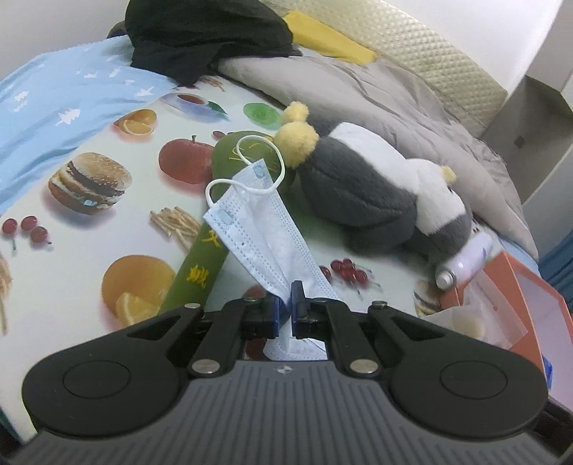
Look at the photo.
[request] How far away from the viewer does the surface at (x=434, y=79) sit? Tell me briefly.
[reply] About 1406 mm from the camera.
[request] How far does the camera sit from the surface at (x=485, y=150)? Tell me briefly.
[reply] Roughly 1012 mm.
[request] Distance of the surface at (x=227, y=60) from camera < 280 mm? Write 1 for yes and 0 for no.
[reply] 0
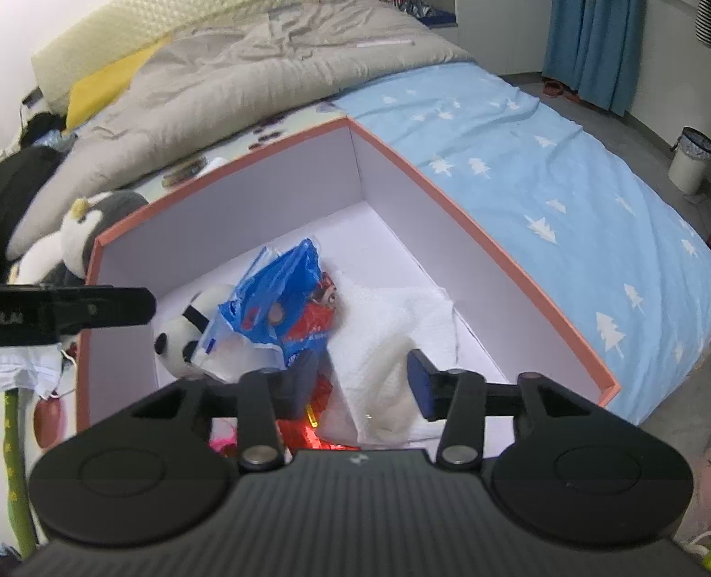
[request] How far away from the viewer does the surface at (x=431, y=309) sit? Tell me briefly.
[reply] About 300 mm from the camera.
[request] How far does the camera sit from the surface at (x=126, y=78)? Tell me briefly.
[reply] Roughly 1109 mm.
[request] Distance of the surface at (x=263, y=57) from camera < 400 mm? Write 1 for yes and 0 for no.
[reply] 0
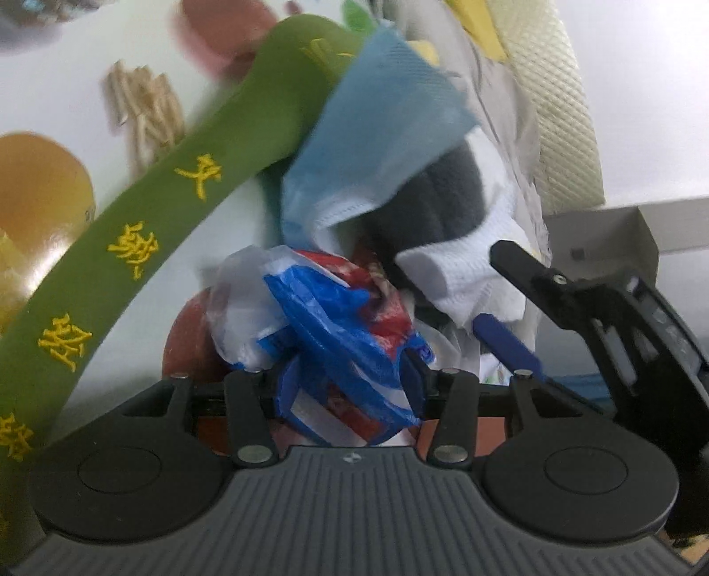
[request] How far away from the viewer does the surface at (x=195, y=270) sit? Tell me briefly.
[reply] About 139 mm from the camera.
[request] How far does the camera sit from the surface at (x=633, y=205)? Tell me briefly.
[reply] Roughly 1459 mm.
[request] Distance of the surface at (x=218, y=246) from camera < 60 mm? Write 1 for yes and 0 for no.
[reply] 0
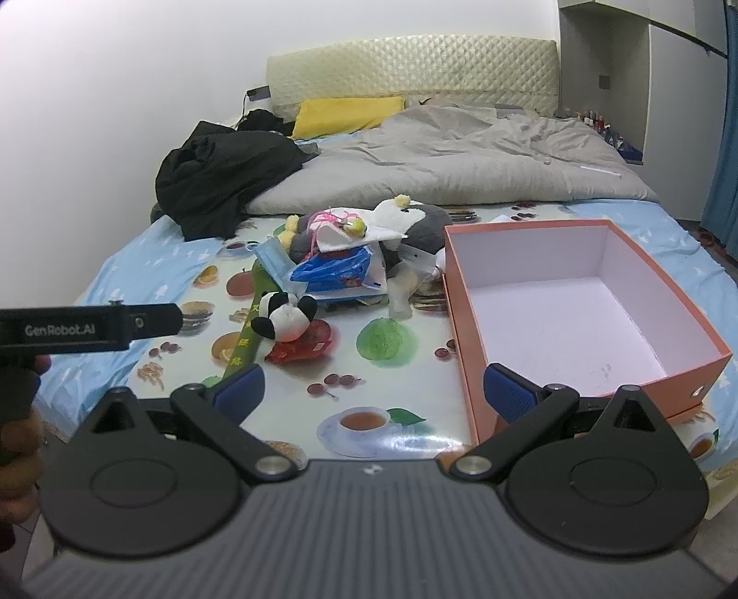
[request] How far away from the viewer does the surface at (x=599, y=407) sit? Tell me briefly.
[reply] About 76 mm from the camera.
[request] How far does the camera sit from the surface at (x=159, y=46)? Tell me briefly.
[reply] Roughly 1269 mm.
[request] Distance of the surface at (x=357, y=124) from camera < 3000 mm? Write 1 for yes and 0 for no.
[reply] 1
